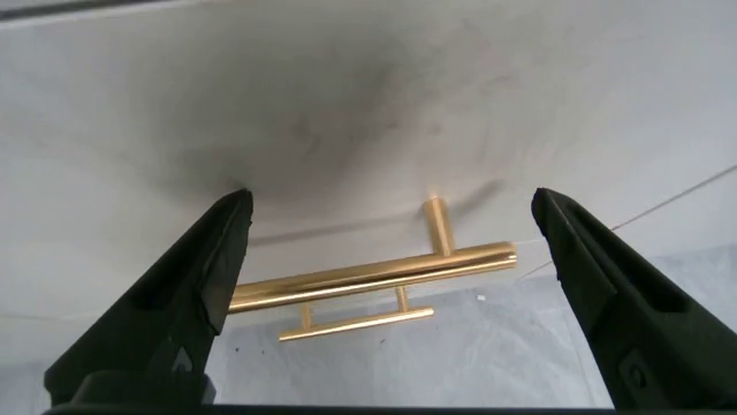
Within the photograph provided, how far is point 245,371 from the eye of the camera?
589mm

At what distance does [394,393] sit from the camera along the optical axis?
563 mm

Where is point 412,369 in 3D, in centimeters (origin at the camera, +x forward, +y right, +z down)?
(57.3, 7.2, 24.8)

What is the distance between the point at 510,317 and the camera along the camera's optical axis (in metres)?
0.592

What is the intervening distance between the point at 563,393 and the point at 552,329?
91 mm

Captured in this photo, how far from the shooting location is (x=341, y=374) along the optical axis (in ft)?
1.895

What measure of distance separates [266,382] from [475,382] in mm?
316

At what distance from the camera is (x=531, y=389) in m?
0.556

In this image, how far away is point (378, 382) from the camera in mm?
570

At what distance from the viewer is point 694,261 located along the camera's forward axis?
608 mm

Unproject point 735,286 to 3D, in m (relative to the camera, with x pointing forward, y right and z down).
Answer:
(0.595, 0.586, 0.127)

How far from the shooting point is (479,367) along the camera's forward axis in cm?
56.8

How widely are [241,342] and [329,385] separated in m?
0.158

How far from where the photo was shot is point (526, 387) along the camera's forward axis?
55.6 cm

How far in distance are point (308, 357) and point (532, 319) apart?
0.356 m

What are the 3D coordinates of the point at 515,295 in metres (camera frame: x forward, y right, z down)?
(0.605, 0.241, 0.144)
